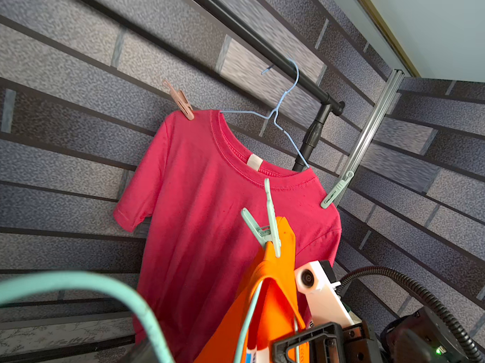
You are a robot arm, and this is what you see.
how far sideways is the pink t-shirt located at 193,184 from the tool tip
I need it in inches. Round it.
7 to the left
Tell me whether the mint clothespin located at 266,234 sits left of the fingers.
yep
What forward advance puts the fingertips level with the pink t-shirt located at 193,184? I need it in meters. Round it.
0.40
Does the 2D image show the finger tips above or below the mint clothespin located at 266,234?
below
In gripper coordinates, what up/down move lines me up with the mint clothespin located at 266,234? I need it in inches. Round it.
3 down
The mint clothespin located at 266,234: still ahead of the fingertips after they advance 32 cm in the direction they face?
nope
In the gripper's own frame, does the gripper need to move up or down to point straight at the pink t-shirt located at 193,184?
down
